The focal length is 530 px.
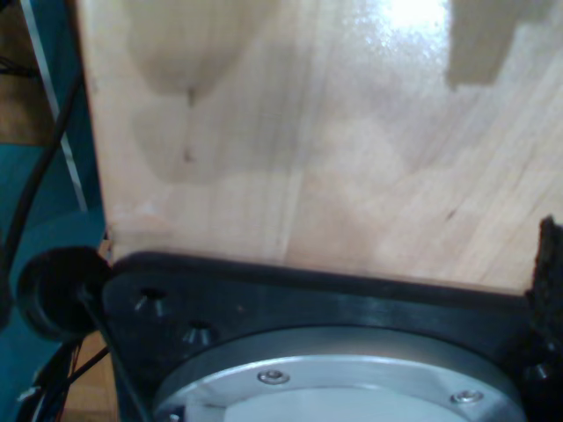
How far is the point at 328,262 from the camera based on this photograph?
0.127 m

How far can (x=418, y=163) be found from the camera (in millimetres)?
105

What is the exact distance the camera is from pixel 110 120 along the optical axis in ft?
0.332

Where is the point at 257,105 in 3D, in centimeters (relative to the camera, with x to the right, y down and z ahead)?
(-0.4, -2.0, 9.7)

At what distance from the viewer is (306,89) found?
0.312 ft

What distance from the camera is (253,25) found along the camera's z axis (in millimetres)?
87

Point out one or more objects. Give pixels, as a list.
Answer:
- thin black wire [35, 176]

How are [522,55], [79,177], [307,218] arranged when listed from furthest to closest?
[79,177] > [307,218] > [522,55]

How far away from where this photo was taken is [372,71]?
0.303 ft

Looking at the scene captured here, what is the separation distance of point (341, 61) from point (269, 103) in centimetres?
1.5

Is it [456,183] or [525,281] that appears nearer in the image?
[456,183]

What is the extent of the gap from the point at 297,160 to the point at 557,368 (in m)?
0.099

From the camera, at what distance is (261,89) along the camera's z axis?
0.312 feet

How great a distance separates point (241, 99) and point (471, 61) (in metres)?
0.040

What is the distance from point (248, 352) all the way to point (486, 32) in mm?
92

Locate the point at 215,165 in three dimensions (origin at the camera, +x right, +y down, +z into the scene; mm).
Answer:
(-13, -10, 107)

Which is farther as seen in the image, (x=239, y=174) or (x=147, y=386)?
(x=147, y=386)

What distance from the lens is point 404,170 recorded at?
107mm
